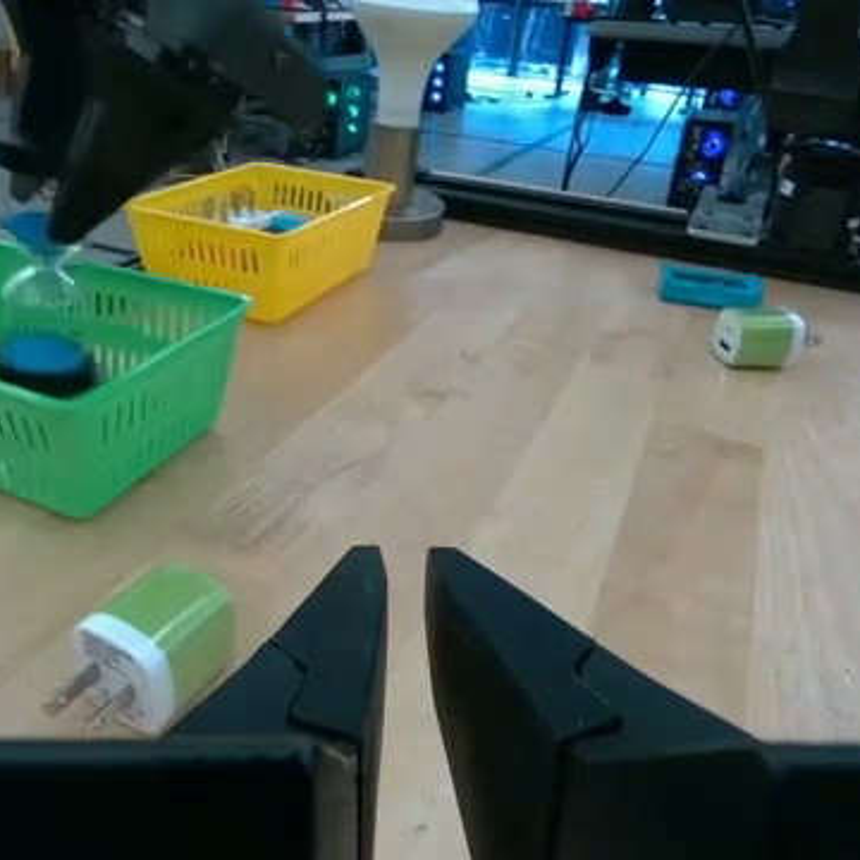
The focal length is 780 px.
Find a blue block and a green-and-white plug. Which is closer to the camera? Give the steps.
Blue block: at (708, 287), depth ≈ 49.5 cm
Green-and-white plug: at (156, 641), depth ≈ 19.2 cm
Depths: 19.2 < 49.5
Closer to the camera: green-and-white plug
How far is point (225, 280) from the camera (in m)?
0.434
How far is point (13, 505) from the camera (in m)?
0.285
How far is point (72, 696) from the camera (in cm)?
20.7
